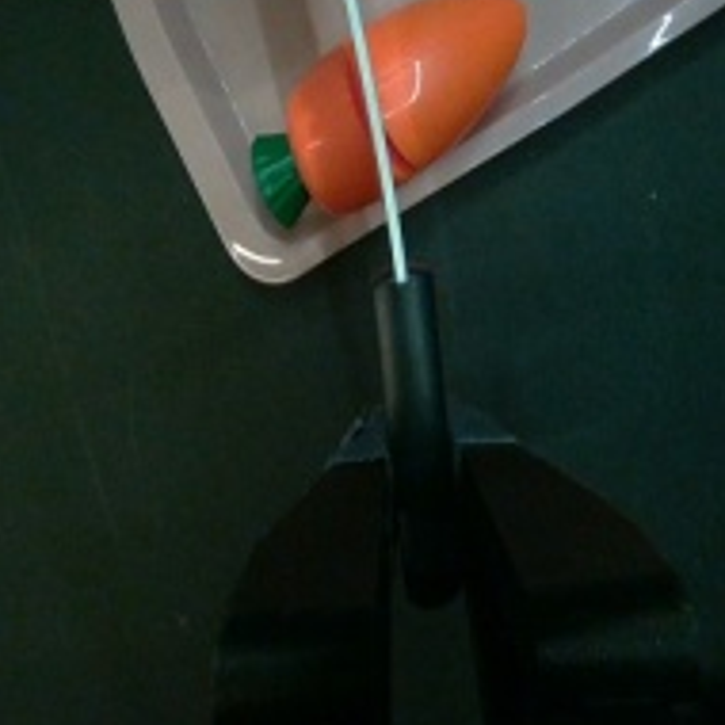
pixel <417, 436> depth (from camera)	113 millimetres.
pixel <337, 566> depth (from camera)	80 millimetres.
pixel <78, 51> depth (from camera)	208 millimetres.
pixel <646, 463> depth (from camera)	201 millimetres.
